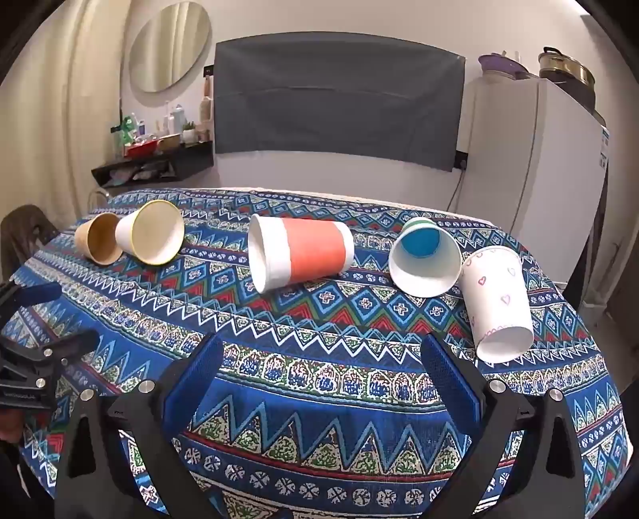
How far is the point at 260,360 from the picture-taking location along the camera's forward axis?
0.558 feet

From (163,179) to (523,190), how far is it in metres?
1.432

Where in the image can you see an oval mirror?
[170,46]

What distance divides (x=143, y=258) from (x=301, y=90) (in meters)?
1.021

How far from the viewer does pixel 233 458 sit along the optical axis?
104mm

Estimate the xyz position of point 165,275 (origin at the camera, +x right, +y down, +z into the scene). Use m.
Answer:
(-0.177, 0.011, 0.244)

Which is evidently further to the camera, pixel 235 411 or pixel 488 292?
pixel 488 292

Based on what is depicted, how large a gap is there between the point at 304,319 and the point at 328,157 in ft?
3.307

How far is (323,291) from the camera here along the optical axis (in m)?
0.240

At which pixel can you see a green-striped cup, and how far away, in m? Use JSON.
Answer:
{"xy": [423, 260], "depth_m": 0.289}

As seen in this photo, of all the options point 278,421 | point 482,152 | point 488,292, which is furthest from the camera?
point 482,152

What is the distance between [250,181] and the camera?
115.9 cm

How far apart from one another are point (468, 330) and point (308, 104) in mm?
1081

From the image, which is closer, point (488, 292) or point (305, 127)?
point (488, 292)

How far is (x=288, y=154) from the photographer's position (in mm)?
1066

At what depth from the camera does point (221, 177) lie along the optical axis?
3.812 feet

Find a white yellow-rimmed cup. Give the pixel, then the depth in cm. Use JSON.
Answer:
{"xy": [153, 234], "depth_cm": 24.4}

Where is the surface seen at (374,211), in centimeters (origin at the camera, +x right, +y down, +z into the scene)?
(10.0, -9.8, 43.4)

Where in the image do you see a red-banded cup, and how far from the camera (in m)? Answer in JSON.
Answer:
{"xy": [300, 251], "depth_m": 0.209}

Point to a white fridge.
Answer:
(538, 159)

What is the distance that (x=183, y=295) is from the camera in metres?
0.220

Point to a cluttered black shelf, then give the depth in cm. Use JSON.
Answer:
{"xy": [151, 163], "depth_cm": 88.7}

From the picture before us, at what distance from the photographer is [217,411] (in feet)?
0.427
